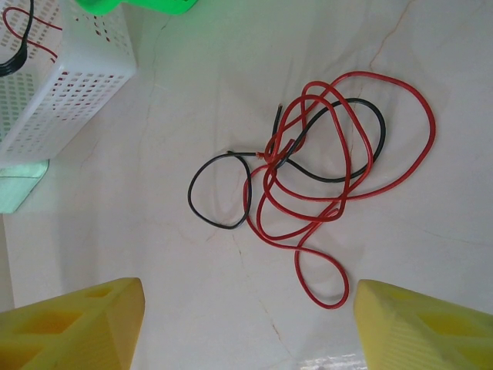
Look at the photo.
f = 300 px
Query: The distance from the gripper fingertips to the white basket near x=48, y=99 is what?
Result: Estimated at 0.345 m.
